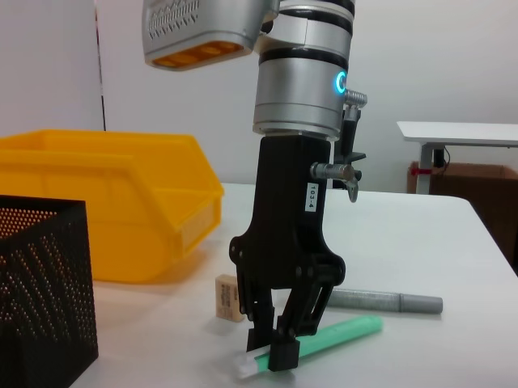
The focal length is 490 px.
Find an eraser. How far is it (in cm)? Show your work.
Location: (228, 297)
Endpoints: (230, 275), (230, 320)
Apparent span = 320 - 275 = 45 px
Physical span ≈ 3.6 cm
Distance = focal length × physical span / apparent span = 490 × 3.6 / 45 = 39.2 cm
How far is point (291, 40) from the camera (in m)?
0.28
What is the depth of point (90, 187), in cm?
42.2
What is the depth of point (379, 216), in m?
0.65
